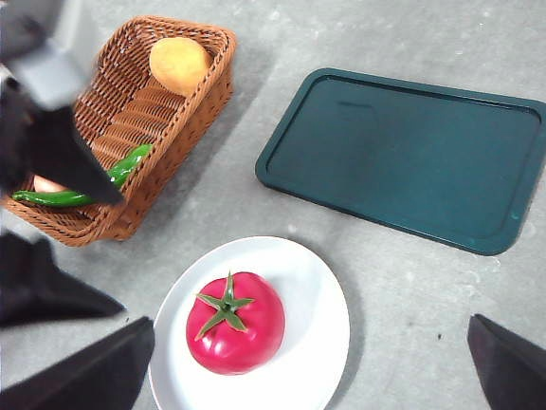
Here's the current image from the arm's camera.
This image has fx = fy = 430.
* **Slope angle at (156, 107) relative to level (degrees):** 1
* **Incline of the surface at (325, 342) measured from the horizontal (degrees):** 10
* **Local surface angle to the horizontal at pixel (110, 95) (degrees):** 74
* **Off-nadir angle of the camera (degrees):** 36
